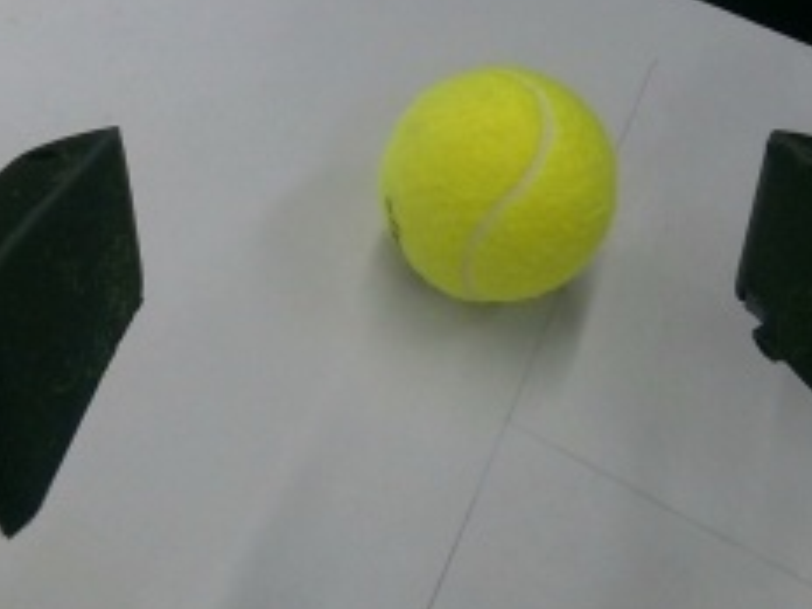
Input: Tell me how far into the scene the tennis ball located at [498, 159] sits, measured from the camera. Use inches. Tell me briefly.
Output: The distance between the lens and the tennis ball located at [498, 159] is 7.4 in.
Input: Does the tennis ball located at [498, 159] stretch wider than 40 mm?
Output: yes
